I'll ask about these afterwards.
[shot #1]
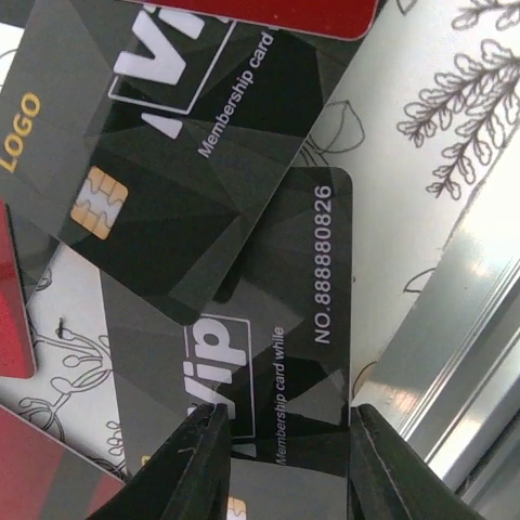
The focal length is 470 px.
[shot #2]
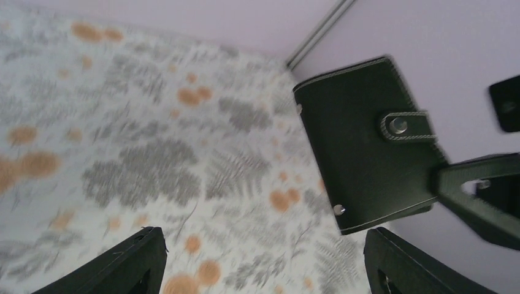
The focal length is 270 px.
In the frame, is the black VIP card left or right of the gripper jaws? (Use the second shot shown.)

right

